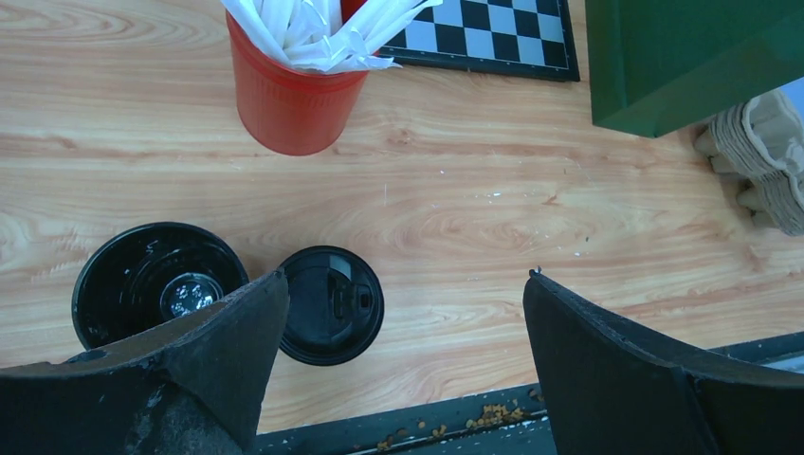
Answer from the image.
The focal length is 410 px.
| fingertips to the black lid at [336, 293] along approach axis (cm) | 8.2 |
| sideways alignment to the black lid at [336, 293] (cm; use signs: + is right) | -5.6 |
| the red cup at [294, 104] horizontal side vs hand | left |
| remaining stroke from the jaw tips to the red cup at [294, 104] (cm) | 17.6 |
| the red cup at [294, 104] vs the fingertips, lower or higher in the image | higher |
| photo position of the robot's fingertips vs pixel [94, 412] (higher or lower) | higher |
